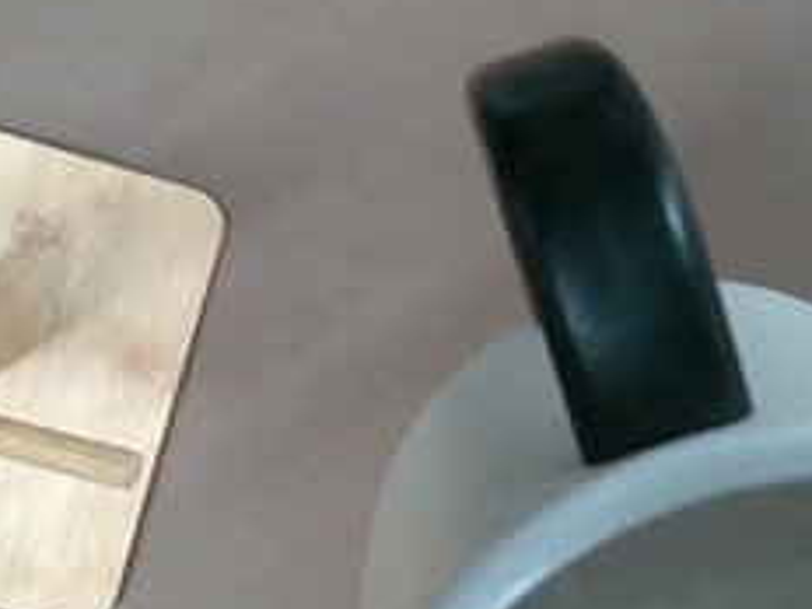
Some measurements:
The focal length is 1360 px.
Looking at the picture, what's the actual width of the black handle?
Somewhere near 1.6 cm.
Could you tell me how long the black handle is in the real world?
3.9 cm.
